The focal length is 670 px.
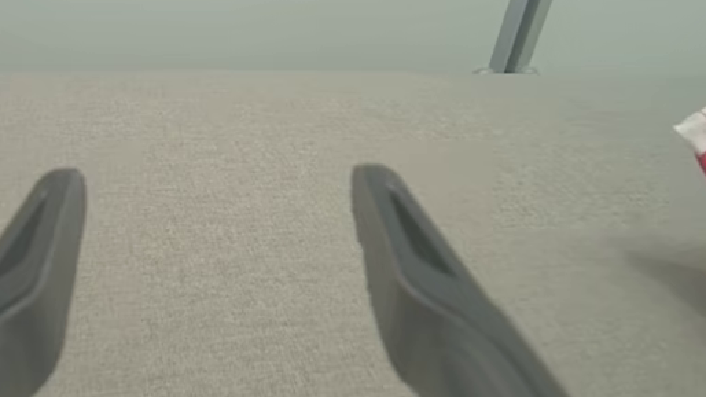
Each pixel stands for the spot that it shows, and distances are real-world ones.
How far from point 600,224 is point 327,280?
162 mm

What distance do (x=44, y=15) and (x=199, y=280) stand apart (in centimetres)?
55.8

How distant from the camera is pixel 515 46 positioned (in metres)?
0.957

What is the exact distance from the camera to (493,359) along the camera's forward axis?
76 millimetres

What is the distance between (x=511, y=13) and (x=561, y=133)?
49.9cm

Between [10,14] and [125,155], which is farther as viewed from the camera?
[10,14]

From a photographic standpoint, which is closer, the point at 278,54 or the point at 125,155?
the point at 125,155

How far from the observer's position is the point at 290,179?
0.358m

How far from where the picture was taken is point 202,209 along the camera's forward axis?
321 mm

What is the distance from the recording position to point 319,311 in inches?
11.08

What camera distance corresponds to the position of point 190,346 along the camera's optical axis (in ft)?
0.827

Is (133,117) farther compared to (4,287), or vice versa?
(133,117)

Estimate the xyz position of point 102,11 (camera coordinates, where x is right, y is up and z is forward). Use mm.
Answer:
(-282, 212, 723)

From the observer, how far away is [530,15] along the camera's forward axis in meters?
0.935

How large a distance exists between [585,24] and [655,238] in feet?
2.198

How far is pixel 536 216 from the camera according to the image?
37.4 cm

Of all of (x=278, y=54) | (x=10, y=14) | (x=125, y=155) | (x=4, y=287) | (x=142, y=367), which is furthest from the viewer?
(x=278, y=54)

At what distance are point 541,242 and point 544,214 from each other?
27mm

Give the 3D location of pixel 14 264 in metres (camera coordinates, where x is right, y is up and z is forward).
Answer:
(-0.042, -0.008, 0.079)

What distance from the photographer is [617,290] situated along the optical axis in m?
0.336

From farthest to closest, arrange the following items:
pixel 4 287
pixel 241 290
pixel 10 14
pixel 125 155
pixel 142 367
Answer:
pixel 10 14 > pixel 125 155 > pixel 241 290 > pixel 142 367 > pixel 4 287

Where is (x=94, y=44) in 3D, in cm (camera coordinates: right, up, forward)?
(-29.8, 17.8, 74.1)

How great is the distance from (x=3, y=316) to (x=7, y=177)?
0.276m
